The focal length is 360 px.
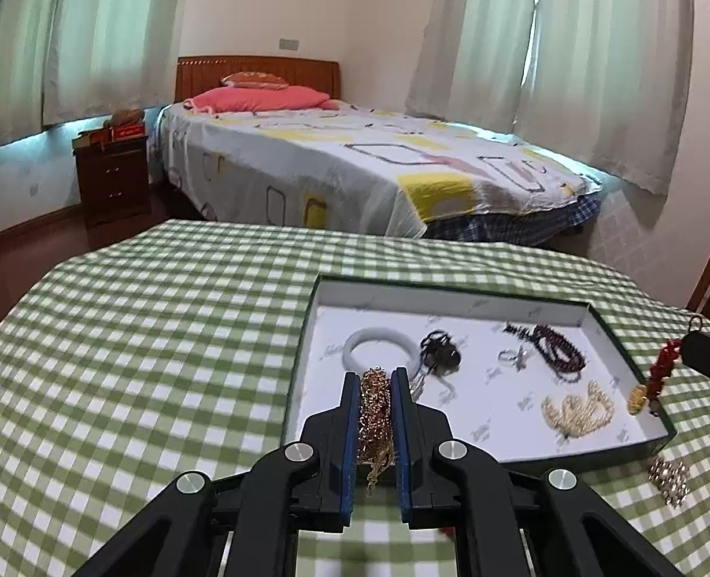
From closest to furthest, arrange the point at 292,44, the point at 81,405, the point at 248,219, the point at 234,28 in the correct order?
the point at 81,405 → the point at 248,219 → the point at 234,28 → the point at 292,44

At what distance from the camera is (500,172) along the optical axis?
3.275 feet

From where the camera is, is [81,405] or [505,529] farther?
[81,405]

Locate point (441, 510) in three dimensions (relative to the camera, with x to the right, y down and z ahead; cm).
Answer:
(1.7, 4.5, 6.1)

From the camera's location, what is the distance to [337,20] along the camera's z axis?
2.345m

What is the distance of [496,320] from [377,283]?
5.65 inches

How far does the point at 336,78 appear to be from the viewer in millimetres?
2591

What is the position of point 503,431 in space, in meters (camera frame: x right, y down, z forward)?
(0.117, 0.114, 0.249)

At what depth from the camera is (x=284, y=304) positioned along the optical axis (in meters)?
0.373

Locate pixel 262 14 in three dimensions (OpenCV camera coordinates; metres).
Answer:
(-0.715, -2.016, 1.971)

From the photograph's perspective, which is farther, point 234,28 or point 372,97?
point 372,97

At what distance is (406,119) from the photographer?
1864 millimetres

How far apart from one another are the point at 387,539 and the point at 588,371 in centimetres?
27.5

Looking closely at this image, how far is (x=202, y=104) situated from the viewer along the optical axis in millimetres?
1734

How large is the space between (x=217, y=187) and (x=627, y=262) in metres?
1.922

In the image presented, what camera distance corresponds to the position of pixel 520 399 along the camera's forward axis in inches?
11.00

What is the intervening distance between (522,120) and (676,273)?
1.155 metres

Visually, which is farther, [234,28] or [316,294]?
[234,28]

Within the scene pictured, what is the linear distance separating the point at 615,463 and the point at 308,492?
284mm

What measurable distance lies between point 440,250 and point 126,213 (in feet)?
6.376

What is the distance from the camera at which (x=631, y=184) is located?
1300 millimetres

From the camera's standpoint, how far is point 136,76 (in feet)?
5.197

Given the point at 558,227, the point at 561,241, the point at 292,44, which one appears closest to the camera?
the point at 558,227
